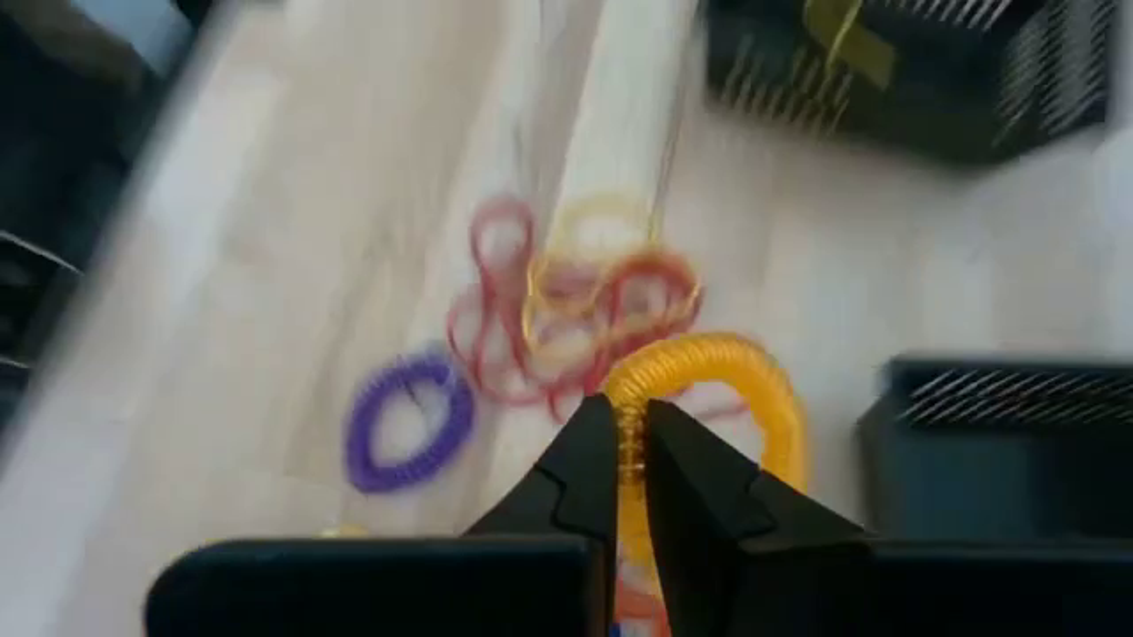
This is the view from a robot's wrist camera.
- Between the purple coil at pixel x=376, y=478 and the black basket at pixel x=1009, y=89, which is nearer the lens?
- the purple coil
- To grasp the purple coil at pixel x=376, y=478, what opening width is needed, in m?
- 0.051m
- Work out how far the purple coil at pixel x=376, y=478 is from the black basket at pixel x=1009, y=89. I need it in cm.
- 31.2cm
